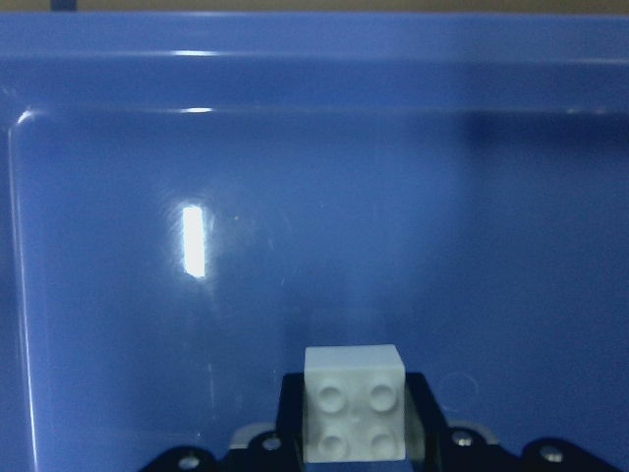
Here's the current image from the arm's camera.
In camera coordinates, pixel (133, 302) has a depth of 18 cm.
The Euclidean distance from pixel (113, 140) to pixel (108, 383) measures 10 cm.
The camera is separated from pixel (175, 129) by 17 cm.
